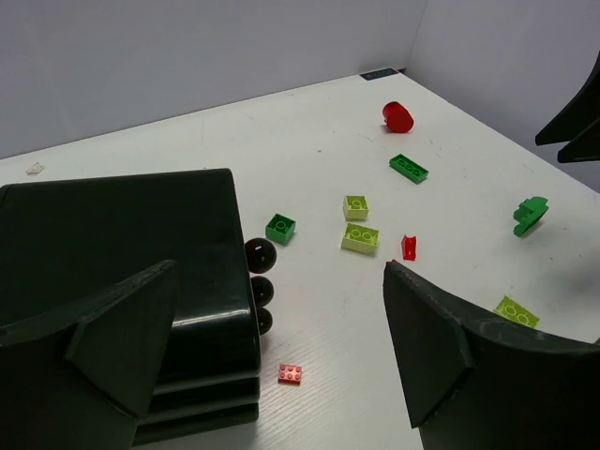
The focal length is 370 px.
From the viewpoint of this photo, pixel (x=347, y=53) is 84.8 cm away.
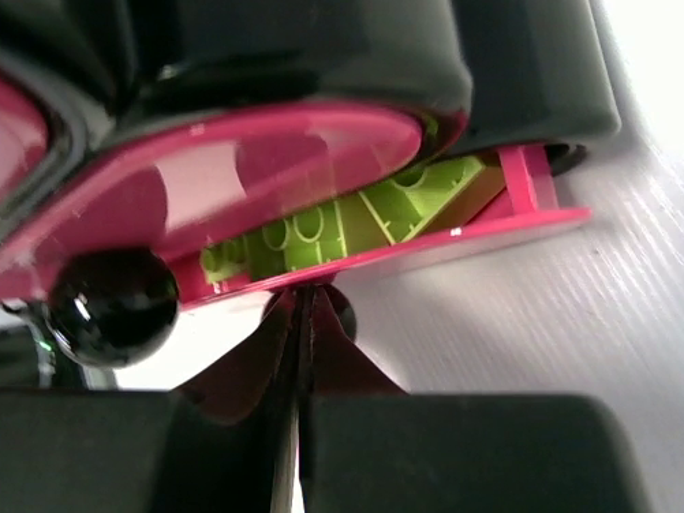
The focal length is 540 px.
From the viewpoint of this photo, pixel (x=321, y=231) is 13.7 cm away.
